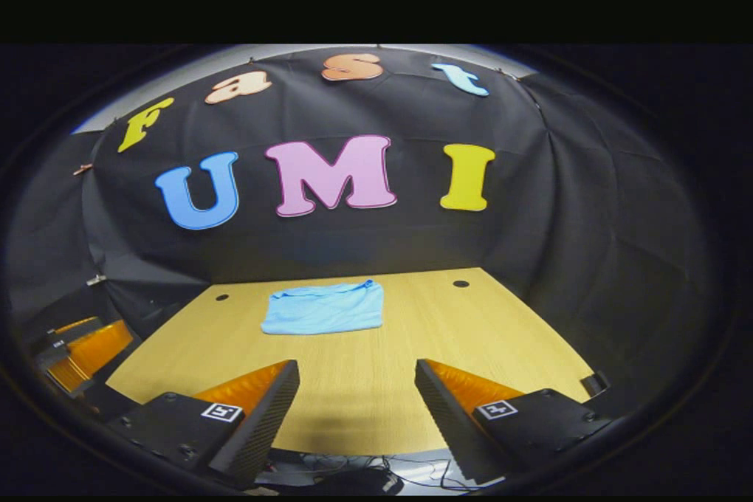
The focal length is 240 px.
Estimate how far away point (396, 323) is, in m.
0.613
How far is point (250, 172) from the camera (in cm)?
59.9
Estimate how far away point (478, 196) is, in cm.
65.7
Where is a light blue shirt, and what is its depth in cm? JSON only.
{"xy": [341, 307], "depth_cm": 70.2}
